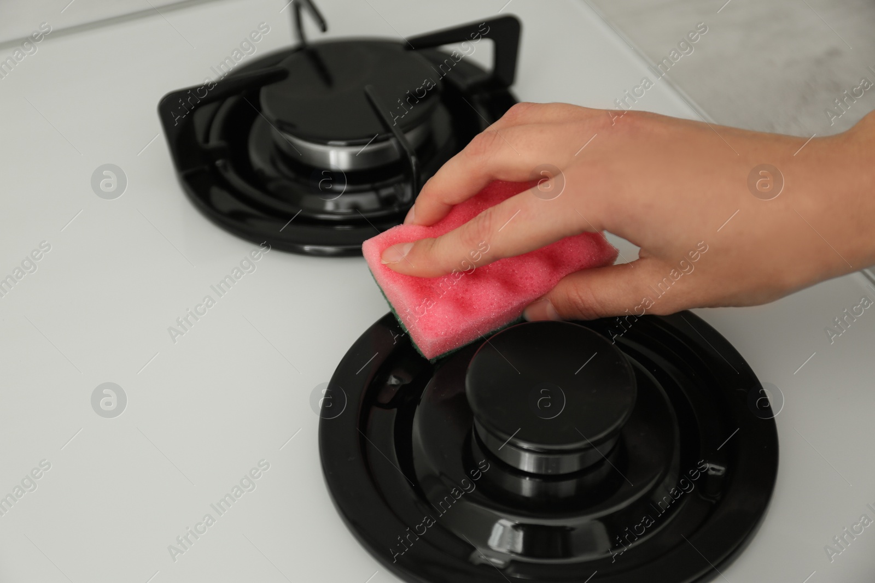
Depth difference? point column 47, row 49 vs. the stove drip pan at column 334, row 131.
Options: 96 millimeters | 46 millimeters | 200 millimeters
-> 96 millimeters
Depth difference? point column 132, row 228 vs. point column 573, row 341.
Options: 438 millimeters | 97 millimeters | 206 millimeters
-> 97 millimeters
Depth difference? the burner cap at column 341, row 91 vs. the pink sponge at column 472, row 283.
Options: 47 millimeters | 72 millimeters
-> 72 millimeters
